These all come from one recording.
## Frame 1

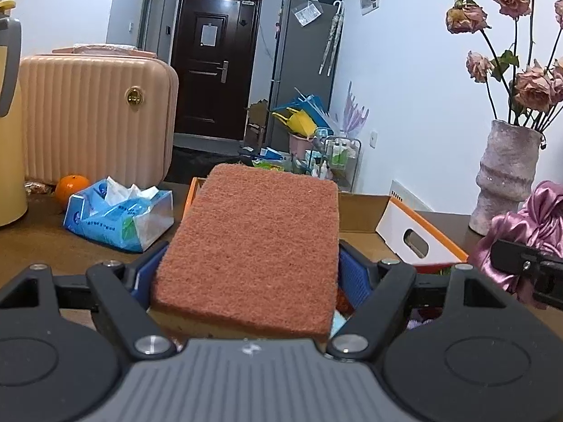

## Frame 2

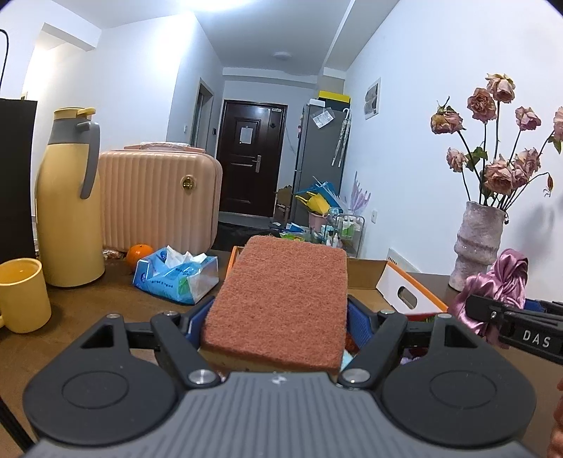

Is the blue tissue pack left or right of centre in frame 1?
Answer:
left
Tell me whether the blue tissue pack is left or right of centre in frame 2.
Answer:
left
